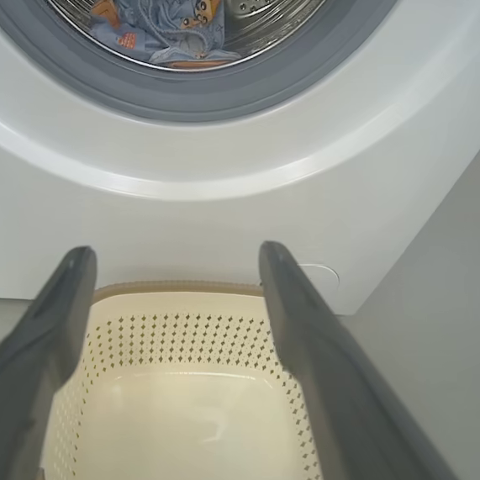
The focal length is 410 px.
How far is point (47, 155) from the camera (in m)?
0.363
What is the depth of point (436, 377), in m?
0.511
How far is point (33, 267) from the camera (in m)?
0.455
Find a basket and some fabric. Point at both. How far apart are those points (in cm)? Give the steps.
Basket: at (179, 419), depth ≈ 44.2 cm
Fabric: at (160, 26), depth ≈ 43.2 cm
Difference across the image ≈ 41.9 cm
Depth difference = 44.2 − 43.2 = 1.0 cm
Total distance = √(difference across the image² + depth difference²) = √(41.9² + 1.0²) = 41.9 cm
